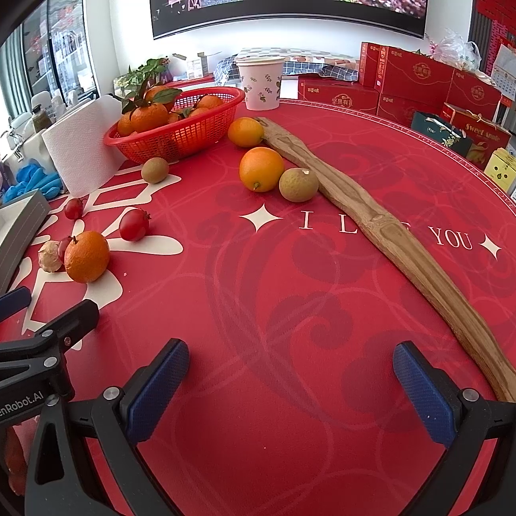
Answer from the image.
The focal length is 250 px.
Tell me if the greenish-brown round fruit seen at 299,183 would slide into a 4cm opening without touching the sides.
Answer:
Yes.
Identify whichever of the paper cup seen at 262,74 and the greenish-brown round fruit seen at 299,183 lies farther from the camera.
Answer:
paper cup
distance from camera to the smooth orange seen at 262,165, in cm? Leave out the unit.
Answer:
16.0
